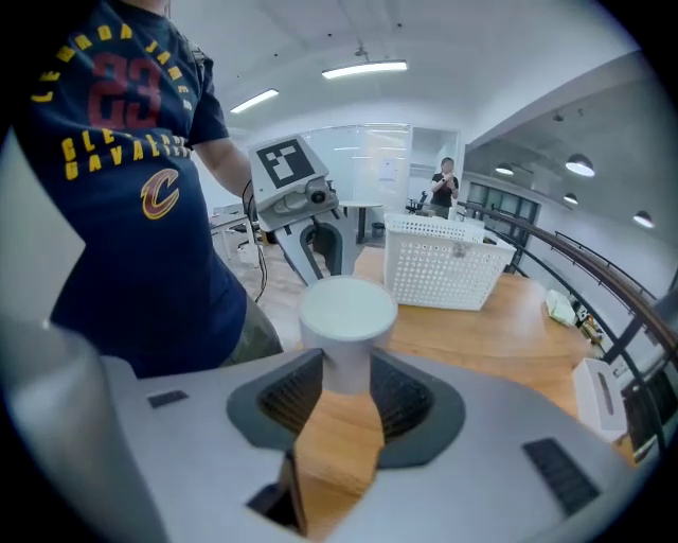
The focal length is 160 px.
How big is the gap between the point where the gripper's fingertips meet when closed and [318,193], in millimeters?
158

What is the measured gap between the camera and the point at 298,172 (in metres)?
0.162

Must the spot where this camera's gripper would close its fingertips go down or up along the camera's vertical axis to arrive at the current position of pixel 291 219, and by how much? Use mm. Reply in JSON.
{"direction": "up", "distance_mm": 114}

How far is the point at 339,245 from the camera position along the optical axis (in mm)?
197

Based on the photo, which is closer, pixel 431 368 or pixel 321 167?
pixel 431 368

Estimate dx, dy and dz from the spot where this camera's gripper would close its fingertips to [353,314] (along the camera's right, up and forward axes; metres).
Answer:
(0.013, 0.021, 0.005)

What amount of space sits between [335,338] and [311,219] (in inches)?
6.07

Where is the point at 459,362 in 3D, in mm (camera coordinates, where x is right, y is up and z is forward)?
(248, -203, 275)

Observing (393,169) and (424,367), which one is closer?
(424,367)

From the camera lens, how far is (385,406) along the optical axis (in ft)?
0.263

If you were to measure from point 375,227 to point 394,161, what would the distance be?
1403mm

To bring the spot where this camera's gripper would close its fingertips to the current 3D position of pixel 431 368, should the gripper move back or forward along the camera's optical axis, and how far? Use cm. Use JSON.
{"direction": "back", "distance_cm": 3.7}

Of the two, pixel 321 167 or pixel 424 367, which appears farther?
pixel 321 167

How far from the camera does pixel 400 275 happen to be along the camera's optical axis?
1.278 feet

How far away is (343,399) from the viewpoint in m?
0.230

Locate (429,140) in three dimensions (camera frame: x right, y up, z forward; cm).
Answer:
(178.4, 272.3, 260.9)

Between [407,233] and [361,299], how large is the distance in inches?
10.15

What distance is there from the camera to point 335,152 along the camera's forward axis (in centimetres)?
305.5

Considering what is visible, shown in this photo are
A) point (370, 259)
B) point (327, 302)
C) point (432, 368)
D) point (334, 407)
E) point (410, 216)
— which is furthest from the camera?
point (370, 259)

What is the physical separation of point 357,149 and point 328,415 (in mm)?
3847

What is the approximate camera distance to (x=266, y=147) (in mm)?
144

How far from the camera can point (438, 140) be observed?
252.0cm

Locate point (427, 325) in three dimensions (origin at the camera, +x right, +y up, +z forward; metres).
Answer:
(0.211, -0.144, 0.372)

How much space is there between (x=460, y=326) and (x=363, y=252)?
1.651 ft

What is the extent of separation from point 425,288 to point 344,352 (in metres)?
0.363

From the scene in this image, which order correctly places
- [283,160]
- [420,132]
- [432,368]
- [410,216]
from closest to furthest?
[432,368], [283,160], [410,216], [420,132]

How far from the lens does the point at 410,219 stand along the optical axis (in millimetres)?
534
